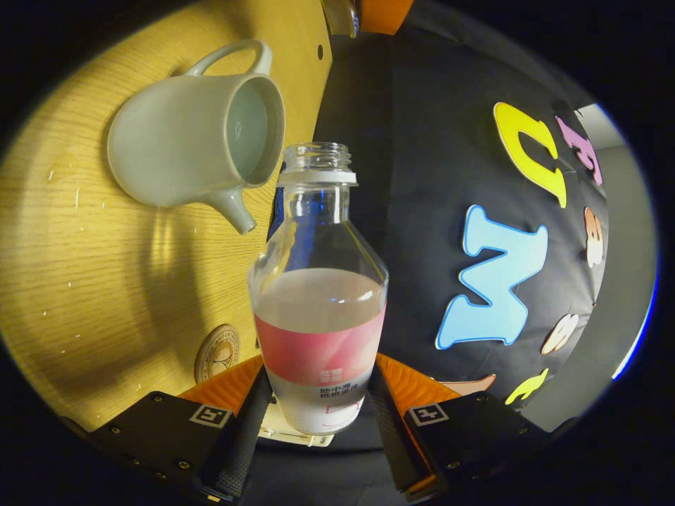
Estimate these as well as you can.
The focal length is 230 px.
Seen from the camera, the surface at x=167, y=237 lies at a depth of 13.1 cm.
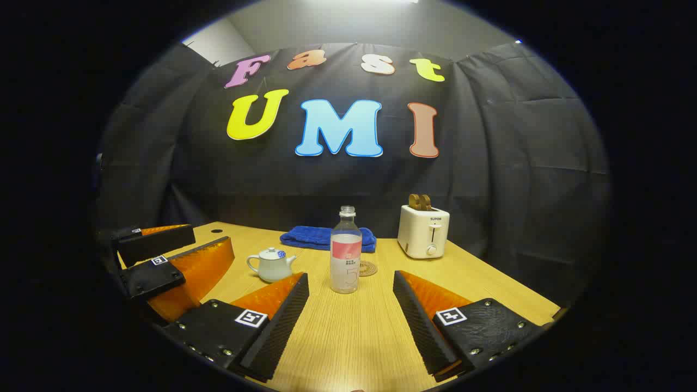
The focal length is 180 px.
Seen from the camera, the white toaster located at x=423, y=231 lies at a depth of 44.2 cm.
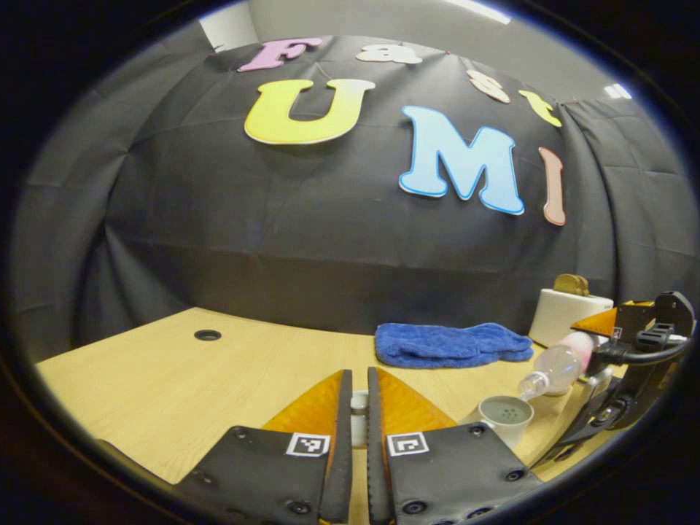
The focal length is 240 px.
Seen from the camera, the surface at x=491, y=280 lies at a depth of 54.0 cm.
